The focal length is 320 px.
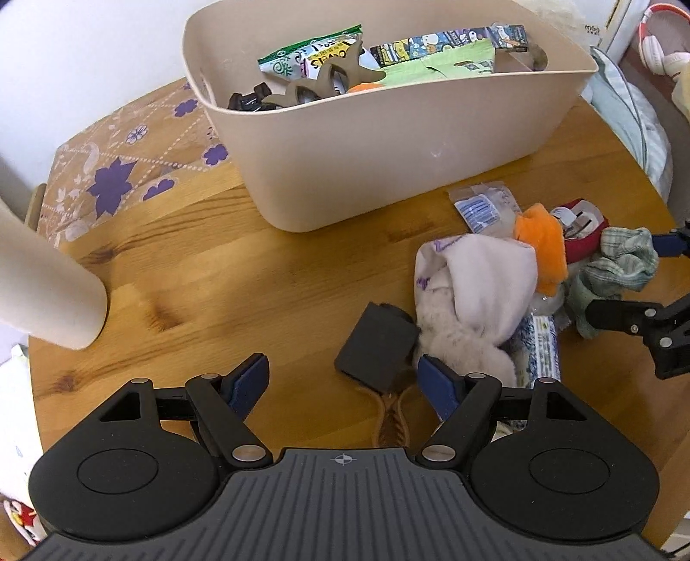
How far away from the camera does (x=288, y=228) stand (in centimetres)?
21.8

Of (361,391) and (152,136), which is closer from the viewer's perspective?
(361,391)

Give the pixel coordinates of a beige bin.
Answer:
[388, 143]

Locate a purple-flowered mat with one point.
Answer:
(112,181)

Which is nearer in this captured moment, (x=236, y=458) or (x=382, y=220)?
(x=236, y=458)

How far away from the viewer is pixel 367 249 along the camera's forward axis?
0.23m

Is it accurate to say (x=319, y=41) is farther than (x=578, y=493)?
Yes

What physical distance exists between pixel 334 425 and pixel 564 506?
16.6cm

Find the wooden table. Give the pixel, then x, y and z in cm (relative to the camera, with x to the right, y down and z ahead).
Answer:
(216, 275), at (-9.9, -1.1, 22.6)

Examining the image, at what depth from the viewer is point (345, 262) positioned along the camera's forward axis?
22.7 cm

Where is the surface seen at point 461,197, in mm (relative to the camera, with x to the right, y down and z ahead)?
(87, -72, 233)

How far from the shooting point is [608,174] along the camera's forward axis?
25.2cm

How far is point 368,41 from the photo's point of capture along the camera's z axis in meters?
0.24

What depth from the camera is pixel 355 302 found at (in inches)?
8.54

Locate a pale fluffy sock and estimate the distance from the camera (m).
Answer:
(475,275), 0.155 m

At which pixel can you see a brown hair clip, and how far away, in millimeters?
(390, 414), 190 millimeters

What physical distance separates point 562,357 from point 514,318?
9.0 centimetres

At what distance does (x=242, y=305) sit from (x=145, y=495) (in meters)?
0.18

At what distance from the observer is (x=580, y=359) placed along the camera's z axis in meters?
0.19

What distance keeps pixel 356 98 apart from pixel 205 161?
208 millimetres

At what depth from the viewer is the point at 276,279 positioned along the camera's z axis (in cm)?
22.4

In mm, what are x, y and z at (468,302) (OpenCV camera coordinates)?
(59, 6, 153)
